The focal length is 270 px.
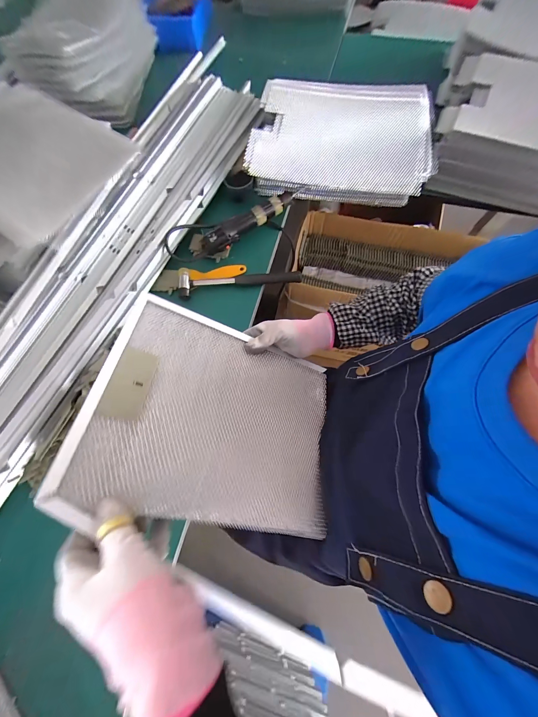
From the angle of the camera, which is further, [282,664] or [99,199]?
[282,664]

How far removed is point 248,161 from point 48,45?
16.95 inches

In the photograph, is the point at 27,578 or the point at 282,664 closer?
the point at 27,578

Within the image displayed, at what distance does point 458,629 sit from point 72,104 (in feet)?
3.415

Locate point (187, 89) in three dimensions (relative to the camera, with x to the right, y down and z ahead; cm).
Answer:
(-17.7, -58.4, 57.9)

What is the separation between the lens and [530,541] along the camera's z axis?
13.9 cm

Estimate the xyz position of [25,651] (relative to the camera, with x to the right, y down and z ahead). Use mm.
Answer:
(-347, 418, 380)

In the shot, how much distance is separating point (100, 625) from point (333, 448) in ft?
0.855

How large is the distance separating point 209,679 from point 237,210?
69.0 cm

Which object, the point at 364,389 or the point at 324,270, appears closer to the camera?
the point at 364,389

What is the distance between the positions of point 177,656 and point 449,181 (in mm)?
762

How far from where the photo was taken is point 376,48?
58.4 cm

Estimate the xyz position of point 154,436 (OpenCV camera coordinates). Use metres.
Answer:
(-0.127, 0.086, 0.294)

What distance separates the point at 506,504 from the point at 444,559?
0.052 metres

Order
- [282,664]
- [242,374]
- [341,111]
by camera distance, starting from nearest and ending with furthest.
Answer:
1. [242,374]
2. [341,111]
3. [282,664]

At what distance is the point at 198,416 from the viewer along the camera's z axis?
13.16 inches

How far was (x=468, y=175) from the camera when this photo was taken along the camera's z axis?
503 millimetres

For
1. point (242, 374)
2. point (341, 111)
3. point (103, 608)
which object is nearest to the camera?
point (103, 608)

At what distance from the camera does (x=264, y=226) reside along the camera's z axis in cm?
56.1

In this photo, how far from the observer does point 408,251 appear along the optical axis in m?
0.728

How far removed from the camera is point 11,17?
0.816 m

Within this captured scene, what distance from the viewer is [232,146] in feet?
1.878

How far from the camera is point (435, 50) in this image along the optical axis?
2.016 feet
